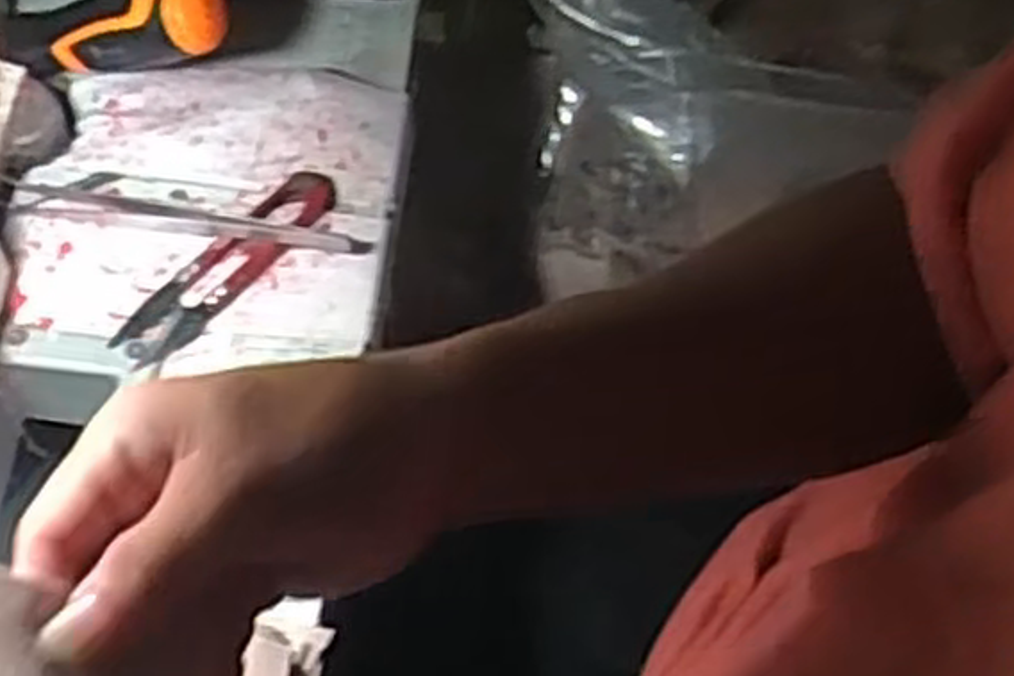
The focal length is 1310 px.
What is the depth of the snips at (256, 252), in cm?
49.8
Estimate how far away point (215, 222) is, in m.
0.499
